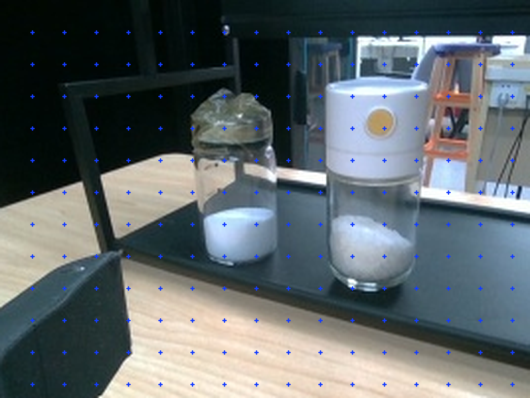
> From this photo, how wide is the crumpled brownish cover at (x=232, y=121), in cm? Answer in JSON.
{"answer_cm": 5.2}
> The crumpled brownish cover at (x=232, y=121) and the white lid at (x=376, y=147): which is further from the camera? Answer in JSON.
{"answer": "crumpled brownish cover"}
